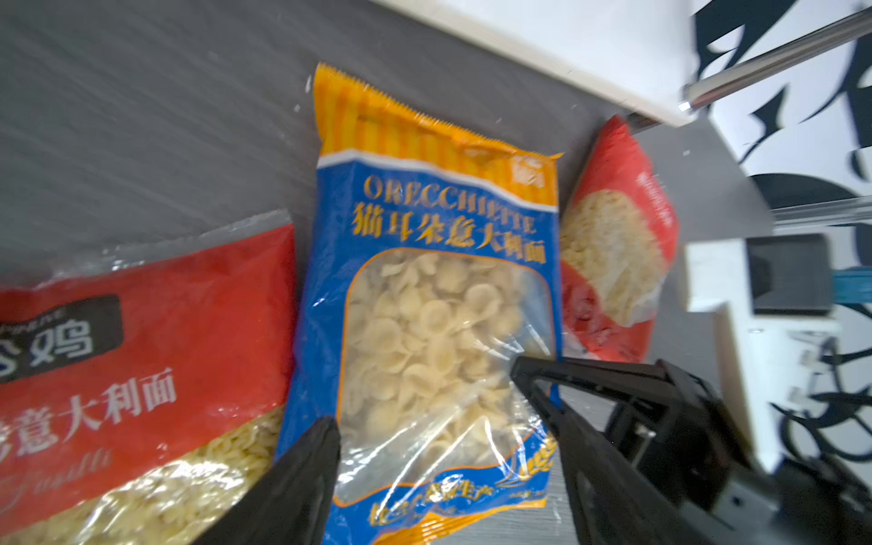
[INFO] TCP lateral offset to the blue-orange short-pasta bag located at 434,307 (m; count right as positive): -0.005
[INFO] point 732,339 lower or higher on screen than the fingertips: higher
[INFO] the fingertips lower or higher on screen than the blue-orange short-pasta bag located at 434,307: lower
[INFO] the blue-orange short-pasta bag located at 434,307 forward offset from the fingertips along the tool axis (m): 0.084
